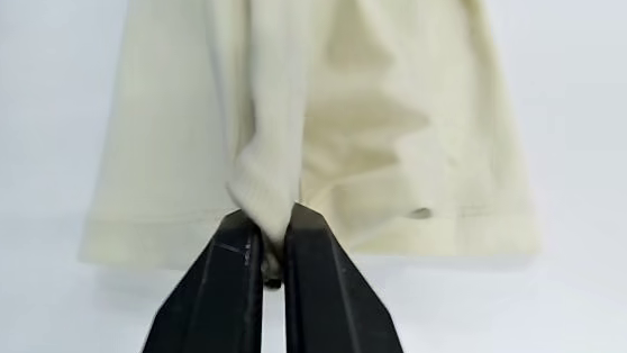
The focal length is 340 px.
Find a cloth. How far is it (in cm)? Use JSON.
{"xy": [396, 159], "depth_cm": 12.4}
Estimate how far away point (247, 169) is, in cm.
7.9
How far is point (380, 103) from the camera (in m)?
0.130
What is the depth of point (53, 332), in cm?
15.5
